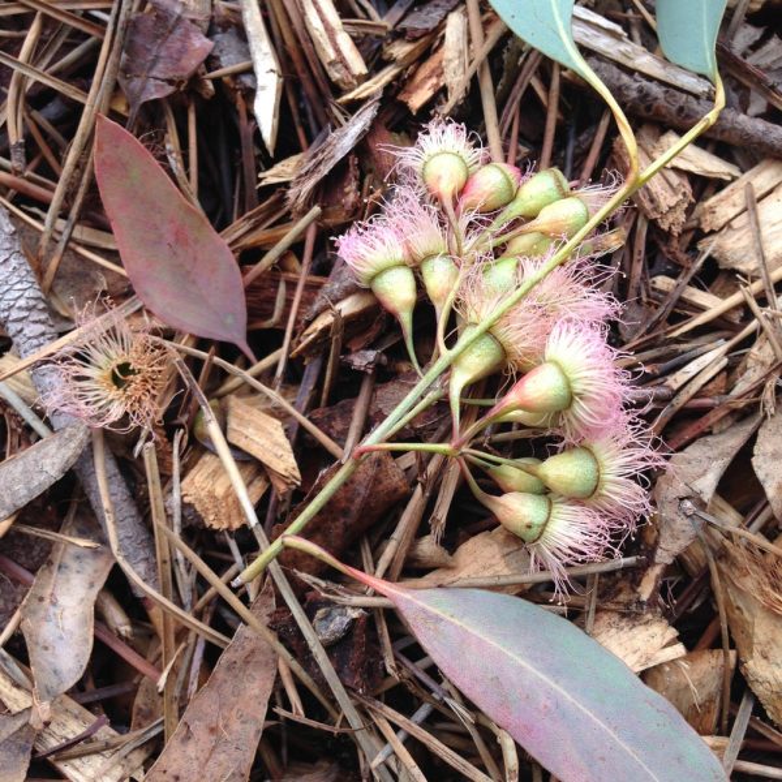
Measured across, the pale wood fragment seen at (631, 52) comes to 0.6 cm.
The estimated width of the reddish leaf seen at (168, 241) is 2.3 cm.
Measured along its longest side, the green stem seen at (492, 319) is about 15.6 cm.
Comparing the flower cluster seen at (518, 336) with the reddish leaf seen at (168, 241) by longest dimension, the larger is the flower cluster.
